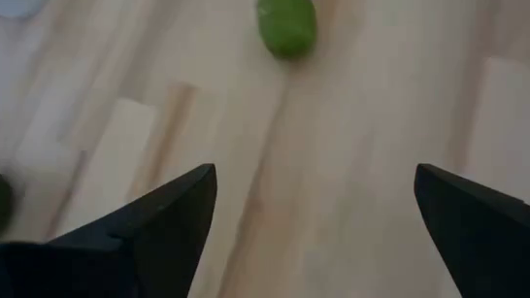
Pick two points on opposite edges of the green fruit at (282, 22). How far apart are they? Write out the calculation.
Real size ≈ 4.4 cm
Opposite edges: (257, 22), (316, 22)
Apparent size = 316 - 257 = 59 px
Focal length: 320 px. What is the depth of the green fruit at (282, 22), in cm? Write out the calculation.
Depth = focal length × real size / apparent size = 320 × 4.4 / 59 = 23.9 cm
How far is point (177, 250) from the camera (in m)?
0.078
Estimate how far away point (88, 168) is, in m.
0.253
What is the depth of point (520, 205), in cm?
7.6
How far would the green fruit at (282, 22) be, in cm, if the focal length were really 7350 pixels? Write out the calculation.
Depth = focal length × real size / apparent size = 7350 × 4.4 / 59 = 548.1 cm
